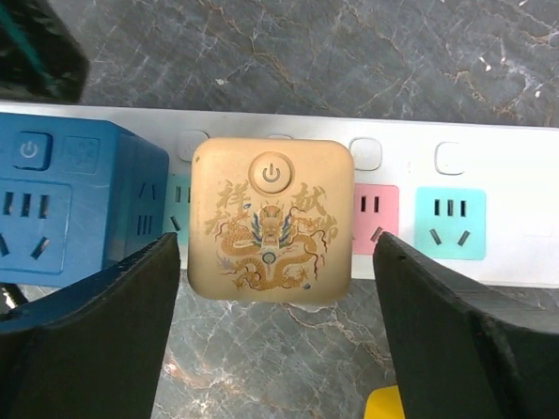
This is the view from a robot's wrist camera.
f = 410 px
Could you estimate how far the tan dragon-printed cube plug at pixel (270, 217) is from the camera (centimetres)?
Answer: 13.6 centimetres.
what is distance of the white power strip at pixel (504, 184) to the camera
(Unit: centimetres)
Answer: 19.4 centimetres.
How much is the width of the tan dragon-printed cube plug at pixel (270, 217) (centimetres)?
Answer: 5.5 centimetres.
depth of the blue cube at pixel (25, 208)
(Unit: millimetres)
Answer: 138 millimetres.
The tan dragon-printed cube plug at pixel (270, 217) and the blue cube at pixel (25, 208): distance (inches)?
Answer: 3.3 inches.
